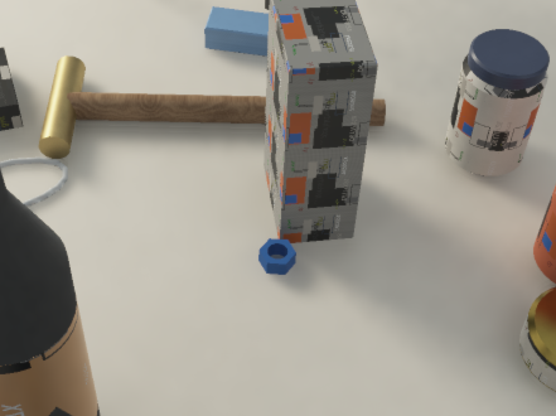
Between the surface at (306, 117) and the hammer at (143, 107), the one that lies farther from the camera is the hammer at (143, 107).
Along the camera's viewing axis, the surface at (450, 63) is 94 centimetres out.
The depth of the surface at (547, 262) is 74 centimetres.
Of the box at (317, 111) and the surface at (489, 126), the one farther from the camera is the surface at (489, 126).
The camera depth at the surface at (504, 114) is 77 centimetres.
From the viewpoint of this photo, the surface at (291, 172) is 71 centimetres away.
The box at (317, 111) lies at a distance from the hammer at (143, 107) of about 23 centimetres.
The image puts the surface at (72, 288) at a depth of 52 centimetres.
